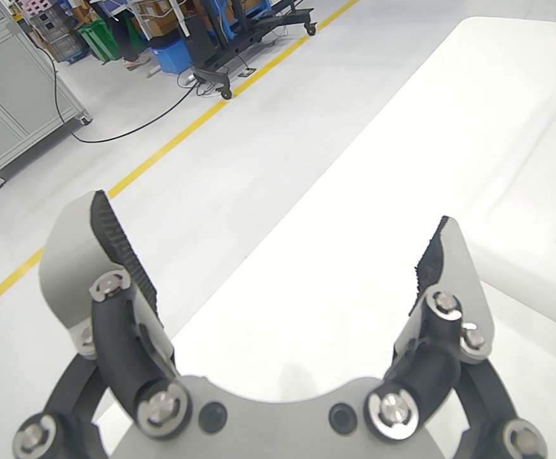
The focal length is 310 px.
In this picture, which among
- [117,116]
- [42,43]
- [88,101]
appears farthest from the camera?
[42,43]

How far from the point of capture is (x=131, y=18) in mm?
2895

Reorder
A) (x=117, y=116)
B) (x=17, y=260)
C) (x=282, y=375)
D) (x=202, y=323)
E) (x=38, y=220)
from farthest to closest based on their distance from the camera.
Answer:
(x=117, y=116), (x=38, y=220), (x=17, y=260), (x=202, y=323), (x=282, y=375)

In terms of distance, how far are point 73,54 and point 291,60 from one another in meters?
4.192

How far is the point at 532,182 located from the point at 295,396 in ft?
0.987

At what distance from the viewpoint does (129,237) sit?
142.2 centimetres

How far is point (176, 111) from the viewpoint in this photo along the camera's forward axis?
6.921 ft

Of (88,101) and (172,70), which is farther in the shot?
(88,101)

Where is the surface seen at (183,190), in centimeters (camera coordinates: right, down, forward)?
(-47.7, -19.7, 152.4)

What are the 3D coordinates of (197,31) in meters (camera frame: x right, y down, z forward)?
(-0.547, -1.345, 1.940)

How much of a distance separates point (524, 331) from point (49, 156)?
2.916 m

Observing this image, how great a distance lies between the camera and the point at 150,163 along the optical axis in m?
1.778

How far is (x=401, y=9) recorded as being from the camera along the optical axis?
2.106 m

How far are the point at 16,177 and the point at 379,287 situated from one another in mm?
2906

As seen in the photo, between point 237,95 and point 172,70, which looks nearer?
point 237,95

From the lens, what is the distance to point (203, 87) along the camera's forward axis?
7.381 feet

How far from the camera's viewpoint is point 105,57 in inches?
147.11

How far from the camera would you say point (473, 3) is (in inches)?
73.53

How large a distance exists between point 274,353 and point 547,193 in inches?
11.76

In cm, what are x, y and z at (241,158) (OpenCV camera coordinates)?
(-18.9, -36.3, 154.2)

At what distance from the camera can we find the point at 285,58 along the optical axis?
214.4 cm

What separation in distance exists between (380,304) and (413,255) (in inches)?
2.48

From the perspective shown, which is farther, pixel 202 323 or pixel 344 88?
pixel 344 88
